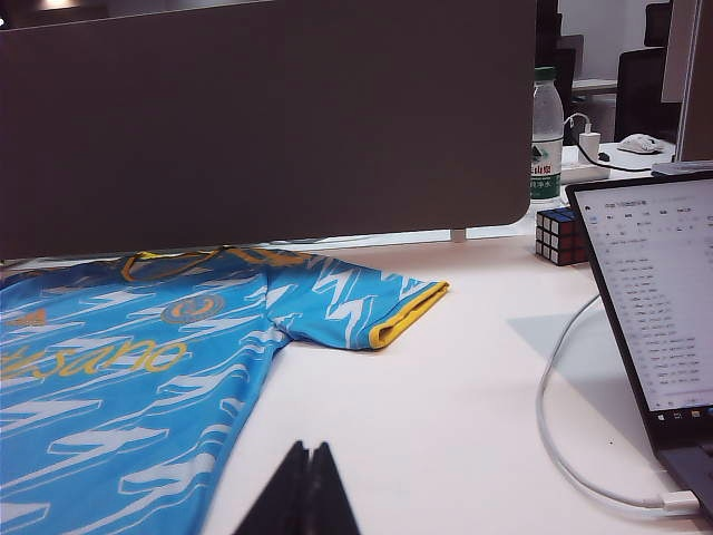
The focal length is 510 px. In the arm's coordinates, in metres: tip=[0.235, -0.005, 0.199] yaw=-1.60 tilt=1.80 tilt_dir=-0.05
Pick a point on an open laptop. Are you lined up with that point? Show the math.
Open laptop: at (658, 302)
Where the gripper would land if it went straight down: below the picture
Error right in the picture ≈ 0.210 m
Error up in the picture ≈ 0.266 m
Picture right, in the arm's axes = (cos(yaw), sin(yaw)) = (cos(-1.60), sin(-1.60)) = (-0.029, -1.000)
Picture up, in the arm's axes = (-sin(yaw), cos(yaw)) = (1.000, -0.029)
Move = error right * picture right + error up * picture up = 0.210 * (-0.029, -1.000) + 0.266 * (1.000, -0.029) = (0.260, -0.218) m
Goal = tip + move = (0.235, -0.005) + (0.260, -0.218) = (0.495, -0.223) m
Distance to move = sqrt(0.260^2 + (-0.218)^2) = 0.339 m
Lined up (within 0.02 m)? 0.339 >= 0.02, so no
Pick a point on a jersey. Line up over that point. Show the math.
Jersey: at (124, 378)
Where the gripper would land if it went straight down: below the picture
Error right in the picture ≈ -0.239 m
Error up in the picture ≈ 0.340 m
Picture right, in the arm's axes = (cos(yaw), sin(yaw)) = (cos(-1.60), sin(-1.60)) = (-0.029, -1.000)
Picture up, in the arm's axes = (-sin(yaw), cos(yaw)) = (1.000, -0.029)
Move = error right * picture right + error up * picture up = -0.239 * (-0.029, -1.000) + 0.340 * (1.000, -0.029) = (0.347, 0.229) m
Goal = tip + move = (0.235, -0.005) + (0.347, 0.229) = (0.582, 0.224) m
Distance to move = sqrt(0.347^2 + 0.229^2) = 0.416 m
Lined up already (within 0.02 m)? 0.416 >= 0.02, so no
